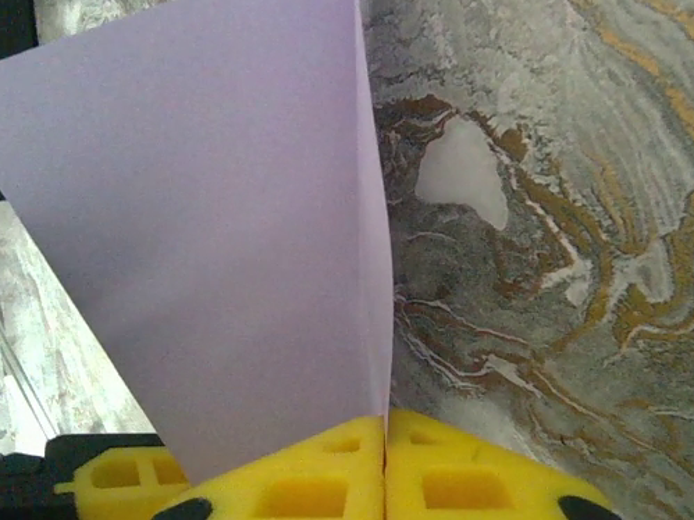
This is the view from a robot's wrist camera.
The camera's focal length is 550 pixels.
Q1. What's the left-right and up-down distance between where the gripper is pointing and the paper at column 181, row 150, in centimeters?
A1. left by 3.5 cm, then up by 4.5 cm

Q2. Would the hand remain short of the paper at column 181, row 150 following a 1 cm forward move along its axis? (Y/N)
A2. Y

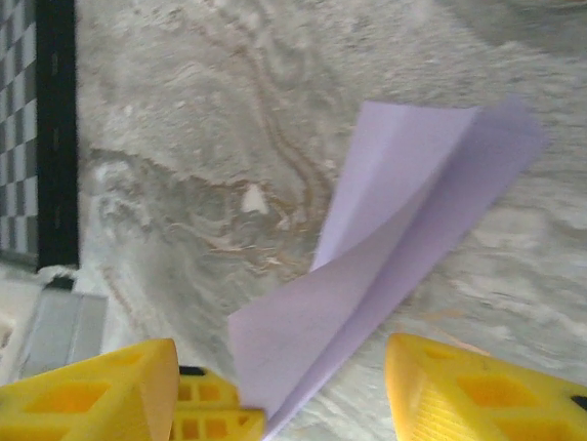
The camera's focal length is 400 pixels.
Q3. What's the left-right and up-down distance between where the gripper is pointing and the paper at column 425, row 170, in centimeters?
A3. right by 5.9 cm, then up by 1.5 cm

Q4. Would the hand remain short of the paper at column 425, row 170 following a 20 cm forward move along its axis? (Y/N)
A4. N

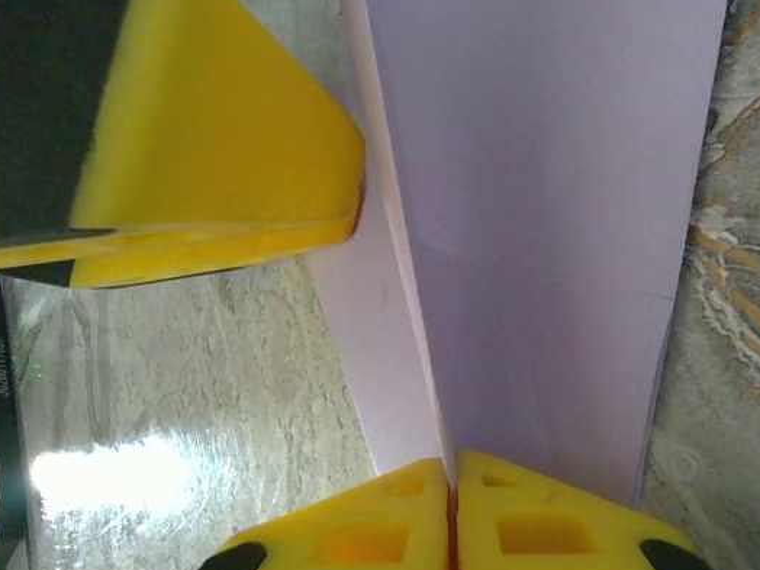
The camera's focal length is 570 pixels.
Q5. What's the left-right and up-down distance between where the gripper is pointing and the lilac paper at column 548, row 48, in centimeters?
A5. right by 1.8 cm, then up by 6.4 cm

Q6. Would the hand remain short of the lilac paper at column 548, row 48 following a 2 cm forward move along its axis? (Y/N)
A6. Y

